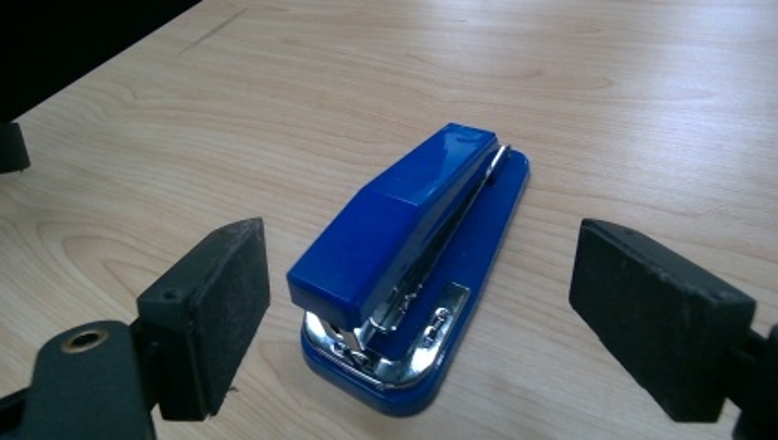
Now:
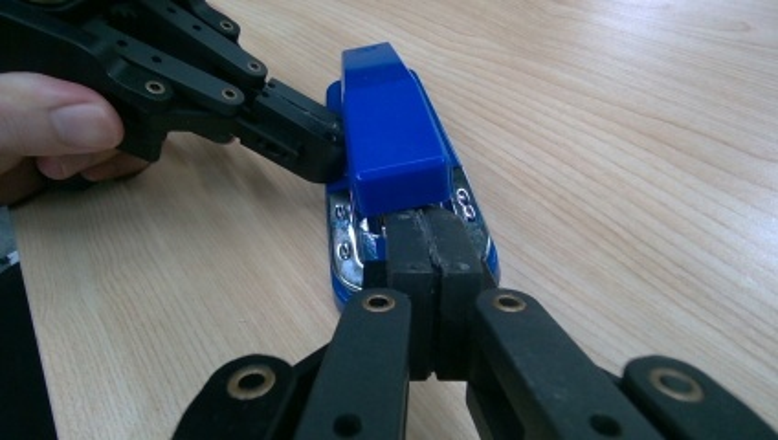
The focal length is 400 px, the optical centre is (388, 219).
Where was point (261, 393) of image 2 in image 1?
on the gripper
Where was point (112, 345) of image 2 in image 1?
out of view
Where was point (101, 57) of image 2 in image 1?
moved
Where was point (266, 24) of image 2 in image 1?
[147, 179]
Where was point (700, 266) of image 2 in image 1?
hidden
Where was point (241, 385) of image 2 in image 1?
on the gripper
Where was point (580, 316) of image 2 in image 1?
out of view
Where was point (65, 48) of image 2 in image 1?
out of view
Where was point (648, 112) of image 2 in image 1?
[577, 191]
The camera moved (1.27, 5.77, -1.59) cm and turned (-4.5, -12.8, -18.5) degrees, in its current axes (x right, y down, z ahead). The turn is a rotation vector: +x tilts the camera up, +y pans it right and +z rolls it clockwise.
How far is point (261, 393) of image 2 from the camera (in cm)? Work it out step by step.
Match in image 1: it moves with the camera, so can't triangulate
Depth by eye ≈ 5.4 cm
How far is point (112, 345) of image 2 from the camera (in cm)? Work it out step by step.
Match in image 1: out of view, so can't triangulate
Depth by eye ≈ 14.1 cm
